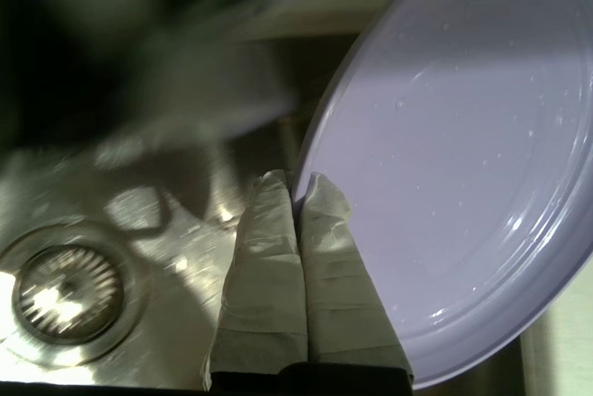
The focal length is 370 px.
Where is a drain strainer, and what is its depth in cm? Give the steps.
Position in the image: (69, 296)
Opposite edges: (64, 246), (72, 343)
Apparent size = sqrt((72 - 64)^2 + (343 - 246)^2) = 97 px
Real size ≈ 7.9 cm
Depth = focal length * real size / apparent size = 370 * 7.9 / 97 = 30.1 cm
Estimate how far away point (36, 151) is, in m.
0.290
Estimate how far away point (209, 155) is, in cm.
35.0
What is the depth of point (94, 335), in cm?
30.5
